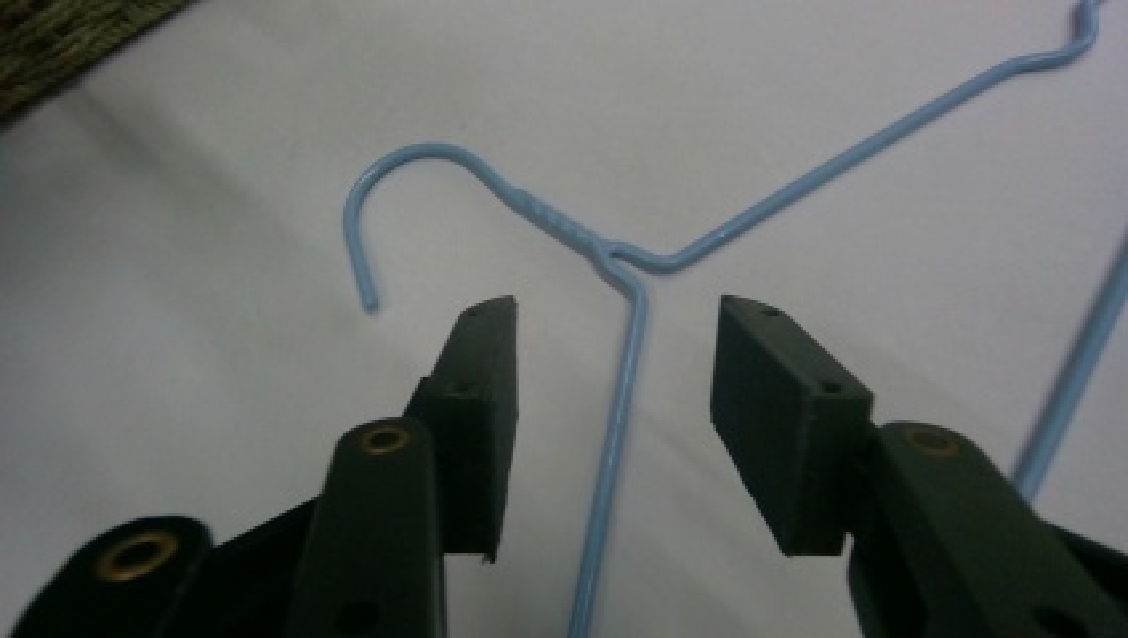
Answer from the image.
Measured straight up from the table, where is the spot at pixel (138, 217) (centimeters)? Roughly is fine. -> 0 cm
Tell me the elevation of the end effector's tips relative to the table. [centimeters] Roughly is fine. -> 4 cm
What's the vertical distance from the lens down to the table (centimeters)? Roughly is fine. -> 15 cm
